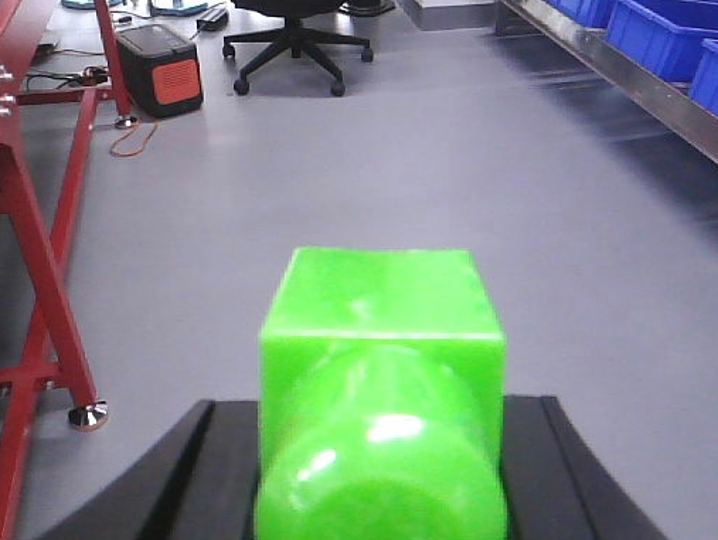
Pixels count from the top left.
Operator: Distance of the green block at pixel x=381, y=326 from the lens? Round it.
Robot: 0.1m
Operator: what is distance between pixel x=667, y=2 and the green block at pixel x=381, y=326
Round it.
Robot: 2.5m
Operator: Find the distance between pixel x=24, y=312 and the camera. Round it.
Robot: 1.7m
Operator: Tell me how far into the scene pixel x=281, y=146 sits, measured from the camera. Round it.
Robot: 2.4m
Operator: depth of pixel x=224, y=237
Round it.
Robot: 2.0m
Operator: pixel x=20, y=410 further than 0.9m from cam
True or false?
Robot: true
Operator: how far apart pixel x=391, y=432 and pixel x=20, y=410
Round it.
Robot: 1.4m
